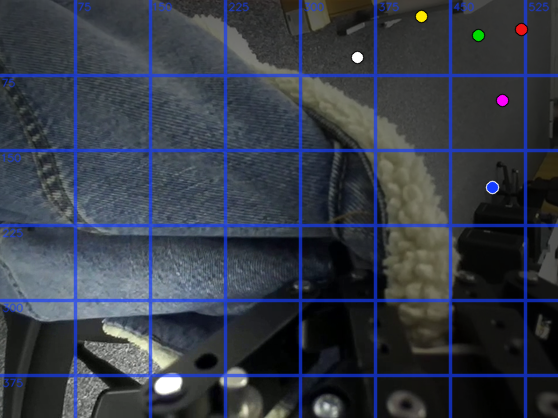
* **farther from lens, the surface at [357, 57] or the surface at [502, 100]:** The surface at [502, 100].
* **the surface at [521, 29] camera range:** 455 cm.
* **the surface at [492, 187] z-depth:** 441 cm.
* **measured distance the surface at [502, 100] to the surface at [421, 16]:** 212 cm.
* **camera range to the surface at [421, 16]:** 288 cm.
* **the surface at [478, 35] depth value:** 368 cm.
